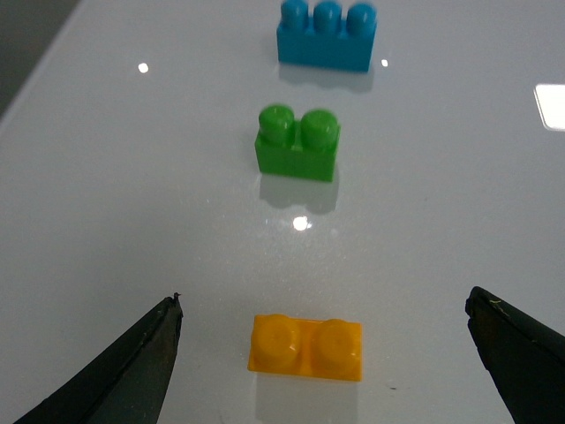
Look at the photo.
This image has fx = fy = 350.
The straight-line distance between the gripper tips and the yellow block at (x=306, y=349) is 102 millimetres.
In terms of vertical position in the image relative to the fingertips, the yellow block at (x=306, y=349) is further down.
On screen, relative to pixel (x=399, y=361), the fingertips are higher.
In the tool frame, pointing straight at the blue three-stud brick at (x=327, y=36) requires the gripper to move up.
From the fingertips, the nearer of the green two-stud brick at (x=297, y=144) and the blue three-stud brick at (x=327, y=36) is the green two-stud brick.
